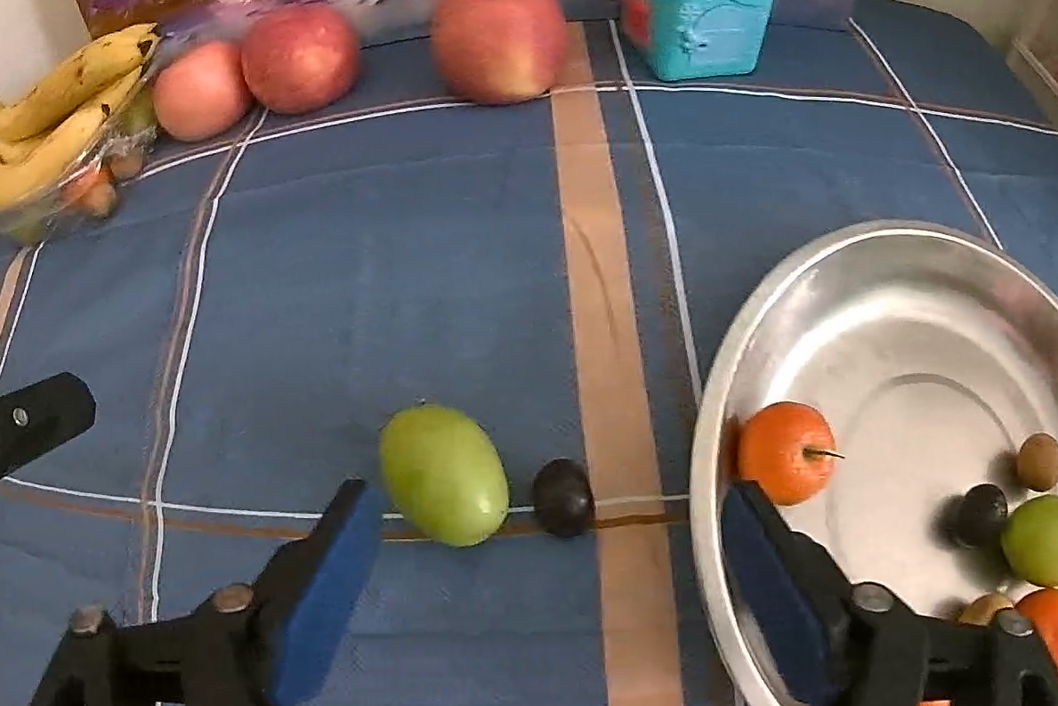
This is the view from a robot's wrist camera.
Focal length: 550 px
For the green mango-shaped fruit versus the blue plaid counter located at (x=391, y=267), closer to the camera is the green mango-shaped fruit.
Seen from the camera, of the small dark plum and the steel bowl the further one is the steel bowl.
